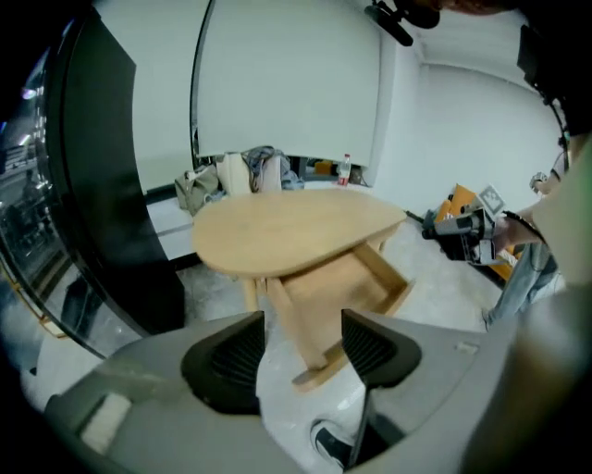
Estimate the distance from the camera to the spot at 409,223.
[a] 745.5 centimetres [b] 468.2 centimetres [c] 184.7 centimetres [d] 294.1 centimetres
c

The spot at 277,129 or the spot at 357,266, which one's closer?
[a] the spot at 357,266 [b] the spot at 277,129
a

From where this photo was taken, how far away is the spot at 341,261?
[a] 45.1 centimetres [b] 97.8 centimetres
a

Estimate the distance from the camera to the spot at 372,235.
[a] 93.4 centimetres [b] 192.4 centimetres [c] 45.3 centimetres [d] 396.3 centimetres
c

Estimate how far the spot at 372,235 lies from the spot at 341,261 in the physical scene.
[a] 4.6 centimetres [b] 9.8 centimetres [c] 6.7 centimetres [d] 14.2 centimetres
d

